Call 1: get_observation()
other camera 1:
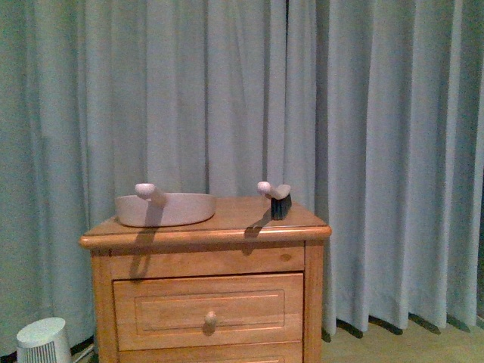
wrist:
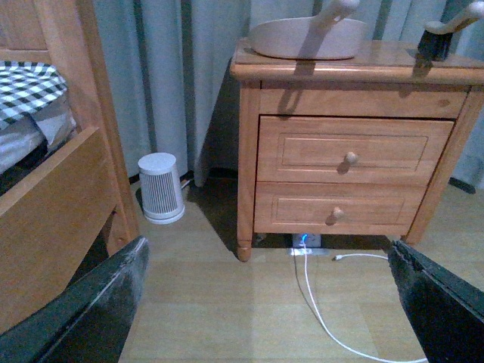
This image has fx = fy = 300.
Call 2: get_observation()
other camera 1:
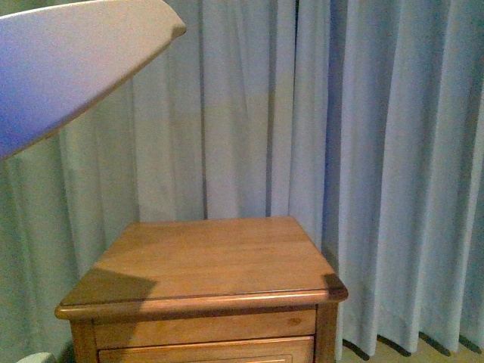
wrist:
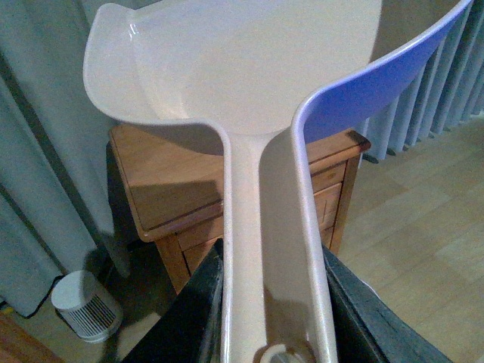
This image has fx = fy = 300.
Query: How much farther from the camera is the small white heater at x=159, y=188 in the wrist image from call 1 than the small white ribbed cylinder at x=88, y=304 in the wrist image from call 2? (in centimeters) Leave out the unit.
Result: 17.7
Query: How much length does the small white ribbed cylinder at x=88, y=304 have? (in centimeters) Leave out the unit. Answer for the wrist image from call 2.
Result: 20.6
